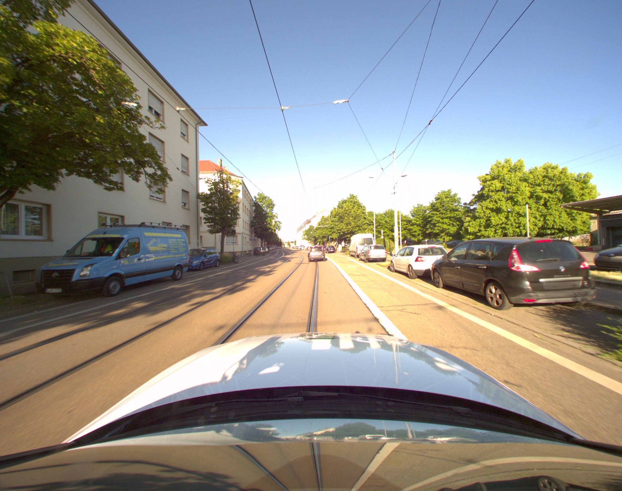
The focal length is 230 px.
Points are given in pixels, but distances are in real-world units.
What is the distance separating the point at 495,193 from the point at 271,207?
43111 millimetres

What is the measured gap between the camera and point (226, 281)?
10.7 metres

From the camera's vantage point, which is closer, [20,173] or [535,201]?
[20,173]

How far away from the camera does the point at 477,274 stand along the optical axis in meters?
5.91

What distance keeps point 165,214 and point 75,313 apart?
47.4 feet

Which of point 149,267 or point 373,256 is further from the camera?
point 373,256

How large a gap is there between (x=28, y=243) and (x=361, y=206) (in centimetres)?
4237

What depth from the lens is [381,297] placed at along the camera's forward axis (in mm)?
6529

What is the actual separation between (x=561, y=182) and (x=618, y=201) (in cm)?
1180

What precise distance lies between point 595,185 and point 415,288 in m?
39.5

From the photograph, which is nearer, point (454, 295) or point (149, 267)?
point (454, 295)

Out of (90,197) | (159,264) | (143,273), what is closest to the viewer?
(143,273)

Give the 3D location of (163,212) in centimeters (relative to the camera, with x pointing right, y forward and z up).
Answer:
(-1195, 1826, 249)

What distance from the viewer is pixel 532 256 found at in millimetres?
4930

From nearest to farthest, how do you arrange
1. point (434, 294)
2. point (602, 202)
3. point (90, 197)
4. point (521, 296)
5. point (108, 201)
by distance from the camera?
point (521, 296) < point (434, 294) < point (90, 197) < point (108, 201) < point (602, 202)

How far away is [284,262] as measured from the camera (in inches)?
885

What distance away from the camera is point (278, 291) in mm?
8001

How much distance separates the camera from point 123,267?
860 centimetres

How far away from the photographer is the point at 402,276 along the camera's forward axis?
35.5ft

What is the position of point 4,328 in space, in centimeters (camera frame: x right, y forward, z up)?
(-666, 498, -179)

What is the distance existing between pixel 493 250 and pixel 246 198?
48.5 meters

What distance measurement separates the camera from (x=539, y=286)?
4809 millimetres

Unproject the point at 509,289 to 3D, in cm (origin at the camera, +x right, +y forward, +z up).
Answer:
(416, 498, -96)
